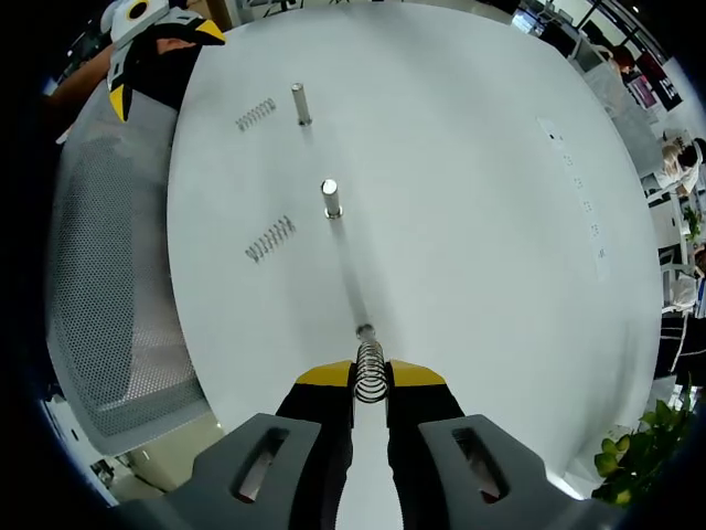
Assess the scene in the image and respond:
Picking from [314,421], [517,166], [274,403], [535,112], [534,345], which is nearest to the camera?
[314,421]

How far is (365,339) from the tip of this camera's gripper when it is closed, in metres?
0.073

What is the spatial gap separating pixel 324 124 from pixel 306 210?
0.108m

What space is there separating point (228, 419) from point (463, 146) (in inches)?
16.28

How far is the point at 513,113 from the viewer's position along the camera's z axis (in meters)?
0.258

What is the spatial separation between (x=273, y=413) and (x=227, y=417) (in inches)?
2.41

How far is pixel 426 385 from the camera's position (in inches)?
3.18

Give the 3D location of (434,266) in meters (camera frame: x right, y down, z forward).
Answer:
(0.068, 0.004, 0.215)

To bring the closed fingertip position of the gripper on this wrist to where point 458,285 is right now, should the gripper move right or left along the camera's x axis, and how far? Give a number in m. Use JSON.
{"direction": "right", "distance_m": 0.089}

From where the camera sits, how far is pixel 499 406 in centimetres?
19.9

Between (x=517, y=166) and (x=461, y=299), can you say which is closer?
(x=461, y=299)

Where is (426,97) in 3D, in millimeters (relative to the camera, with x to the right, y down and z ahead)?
(84, -216, 246)

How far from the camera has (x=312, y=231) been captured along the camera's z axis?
8.39 inches

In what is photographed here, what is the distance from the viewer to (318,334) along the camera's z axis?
0.659ft

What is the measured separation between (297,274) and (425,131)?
212mm

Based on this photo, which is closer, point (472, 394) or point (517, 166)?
point (472, 394)

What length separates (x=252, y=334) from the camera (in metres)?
0.198

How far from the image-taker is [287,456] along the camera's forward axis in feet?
0.139

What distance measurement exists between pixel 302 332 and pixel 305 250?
76mm

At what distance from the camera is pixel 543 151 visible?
252mm

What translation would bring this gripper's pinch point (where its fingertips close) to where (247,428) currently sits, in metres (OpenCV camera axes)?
(-0.038, -0.012, -0.075)

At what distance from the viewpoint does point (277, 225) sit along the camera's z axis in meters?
0.212

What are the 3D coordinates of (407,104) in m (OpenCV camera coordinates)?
(0.056, -0.197, 0.242)

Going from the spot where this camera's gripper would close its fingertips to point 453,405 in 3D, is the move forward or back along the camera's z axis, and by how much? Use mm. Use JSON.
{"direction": "back", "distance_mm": 60}

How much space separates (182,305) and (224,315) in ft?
0.198

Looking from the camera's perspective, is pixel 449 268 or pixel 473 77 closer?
pixel 449 268

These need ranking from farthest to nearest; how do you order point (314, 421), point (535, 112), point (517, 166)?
point (535, 112)
point (517, 166)
point (314, 421)
